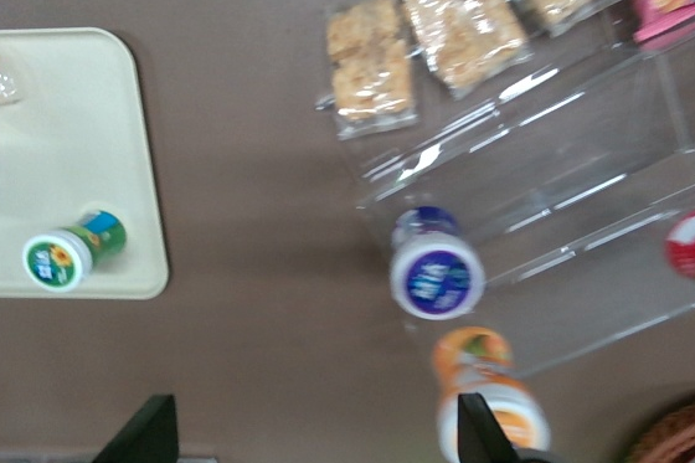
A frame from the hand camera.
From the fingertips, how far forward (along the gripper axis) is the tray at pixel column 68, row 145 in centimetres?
32.5 centimetres
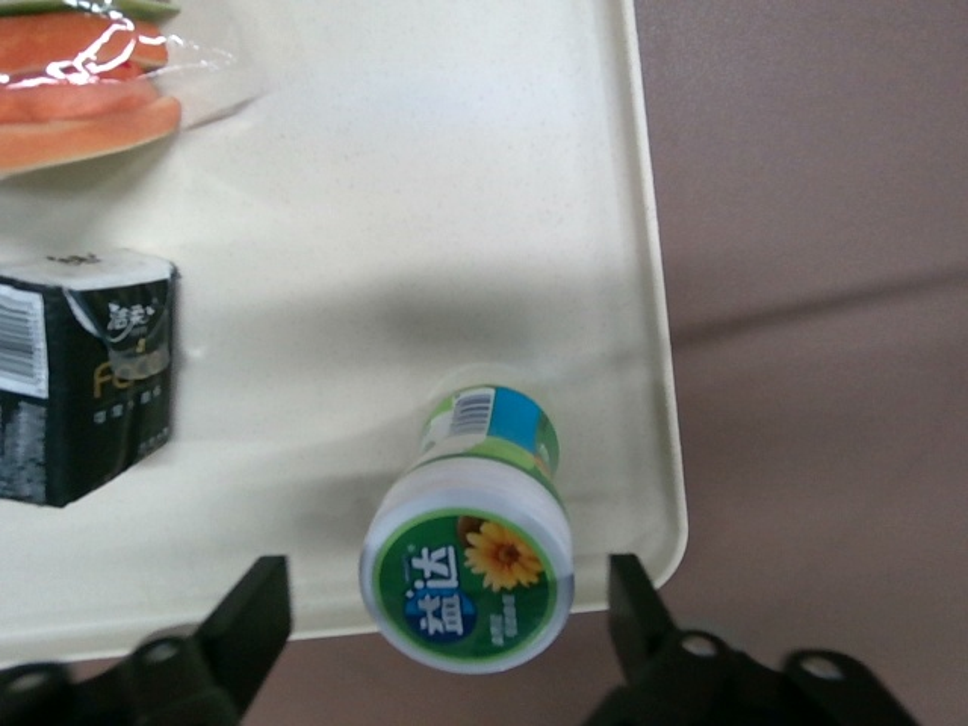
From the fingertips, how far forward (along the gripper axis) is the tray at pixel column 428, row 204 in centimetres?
5.6 centimetres
